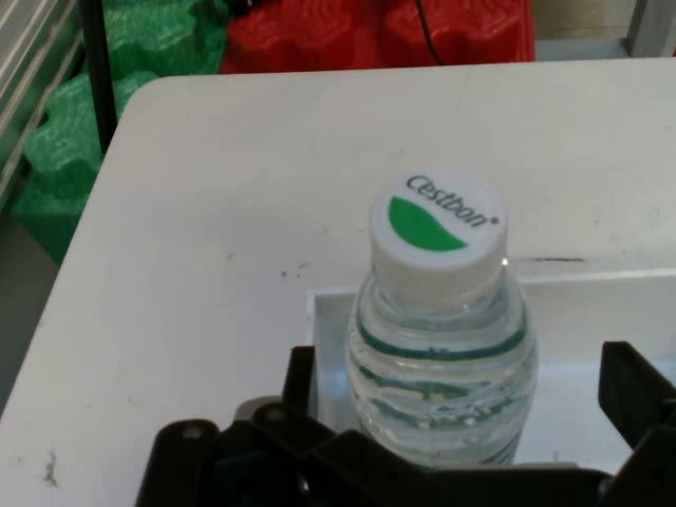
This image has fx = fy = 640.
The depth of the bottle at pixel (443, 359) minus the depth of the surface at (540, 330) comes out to -127 millimetres.
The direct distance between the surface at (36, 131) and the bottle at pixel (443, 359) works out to 508 millimetres.
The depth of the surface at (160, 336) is 362 millimetres.
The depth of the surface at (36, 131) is 562 millimetres.
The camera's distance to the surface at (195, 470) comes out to 112 millimetres.
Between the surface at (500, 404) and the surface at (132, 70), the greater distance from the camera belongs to the surface at (132, 70).
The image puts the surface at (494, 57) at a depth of 565 millimetres.
